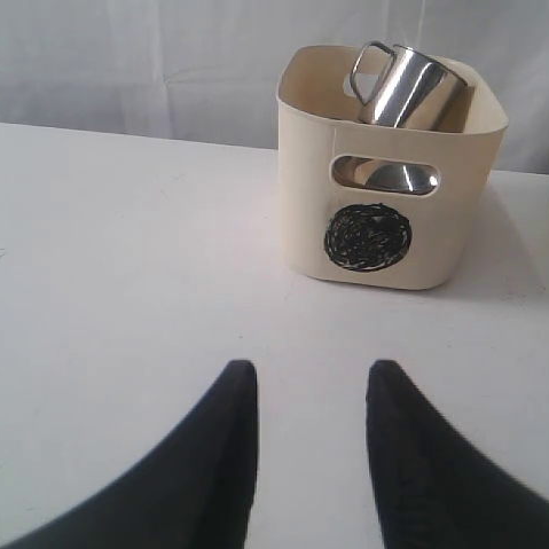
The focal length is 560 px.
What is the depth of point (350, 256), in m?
0.449
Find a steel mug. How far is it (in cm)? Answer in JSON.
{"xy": [415, 91], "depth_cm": 52.7}
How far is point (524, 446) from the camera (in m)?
0.345
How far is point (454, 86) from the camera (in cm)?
52.7
